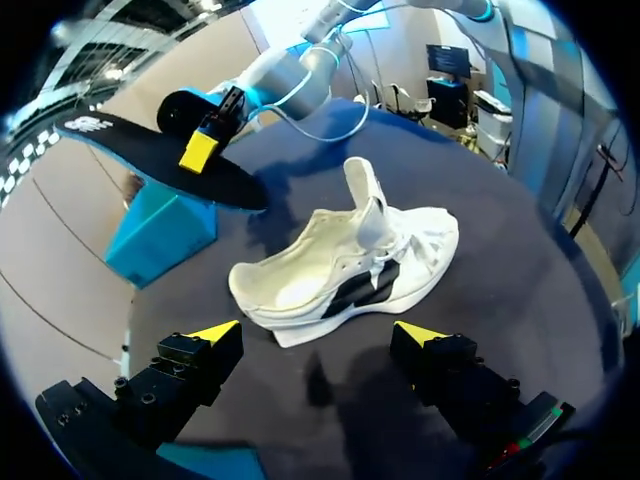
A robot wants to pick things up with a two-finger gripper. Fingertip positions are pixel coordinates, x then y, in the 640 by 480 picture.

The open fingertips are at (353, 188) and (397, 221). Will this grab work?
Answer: No

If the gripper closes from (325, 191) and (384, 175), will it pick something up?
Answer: Yes

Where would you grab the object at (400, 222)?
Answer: [[347, 209], [395, 189]]

